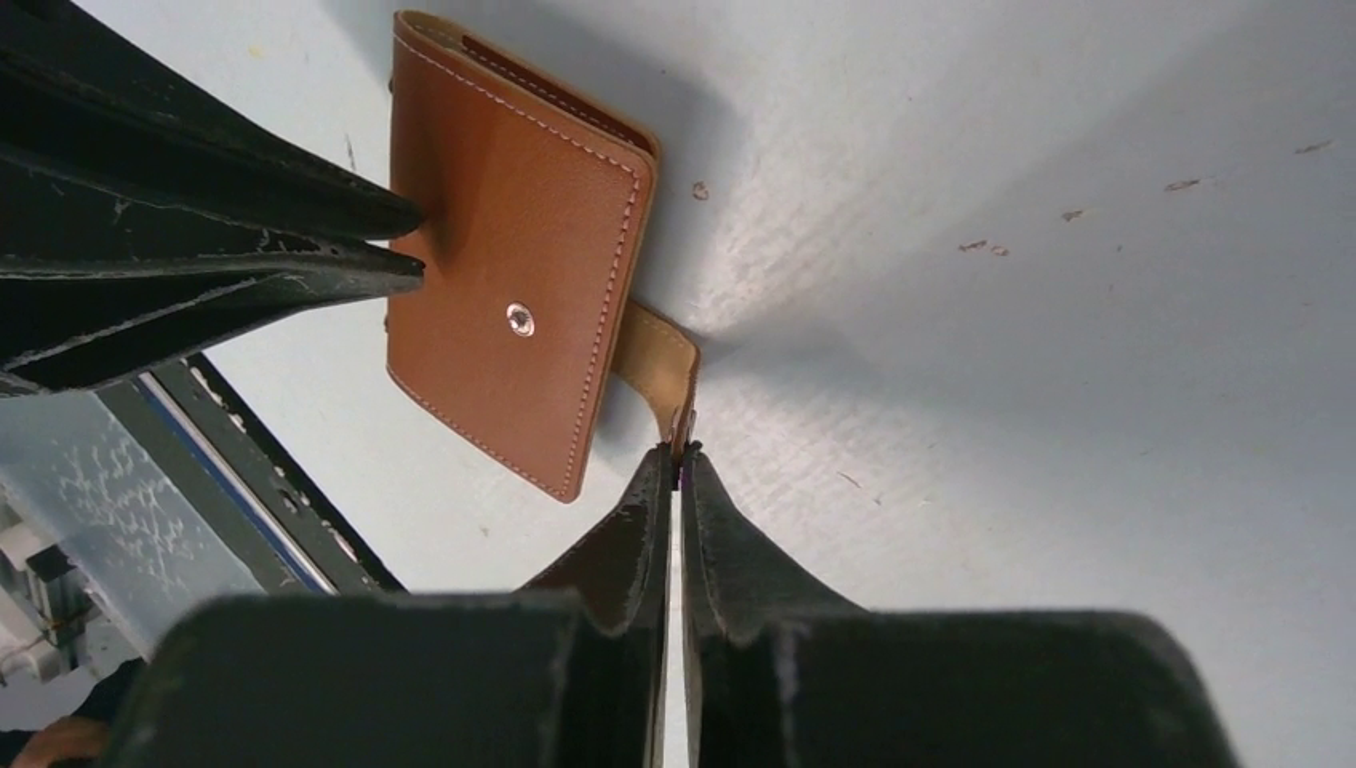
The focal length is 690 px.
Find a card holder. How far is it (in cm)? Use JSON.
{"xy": [525, 168], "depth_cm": 14.7}
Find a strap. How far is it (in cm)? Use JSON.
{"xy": [656, 359], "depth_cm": 17.1}
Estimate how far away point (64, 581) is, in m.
0.652
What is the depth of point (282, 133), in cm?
21.2
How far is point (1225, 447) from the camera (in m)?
0.119
